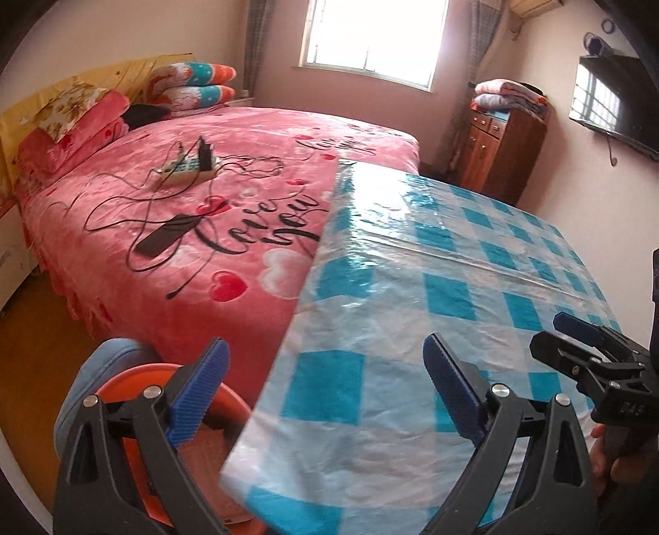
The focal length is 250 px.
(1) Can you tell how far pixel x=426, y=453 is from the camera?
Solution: ~124 millimeters
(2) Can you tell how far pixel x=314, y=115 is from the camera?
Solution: ~1542 millimeters
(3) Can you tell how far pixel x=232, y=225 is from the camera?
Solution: ~447 millimeters
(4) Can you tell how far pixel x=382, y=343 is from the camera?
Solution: ~189 millimeters
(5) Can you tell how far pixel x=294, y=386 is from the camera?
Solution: ~167 millimeters
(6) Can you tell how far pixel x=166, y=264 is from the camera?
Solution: ~342 millimeters
